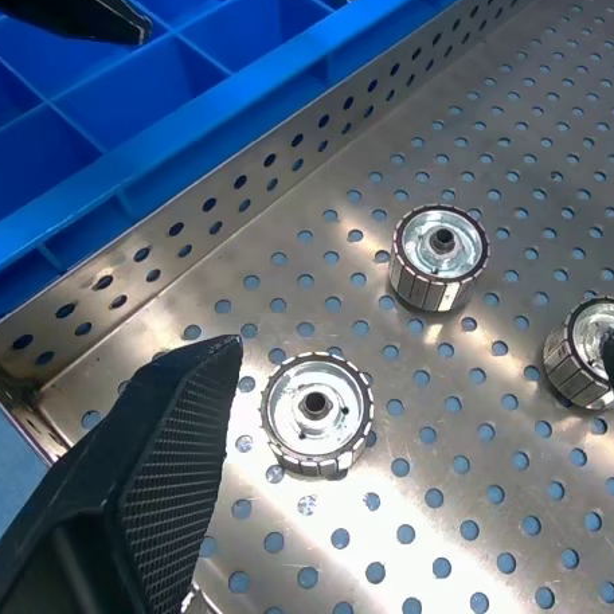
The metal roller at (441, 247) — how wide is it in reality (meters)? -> Around 0.037 m
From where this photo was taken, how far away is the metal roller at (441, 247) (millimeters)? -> Around 213 mm
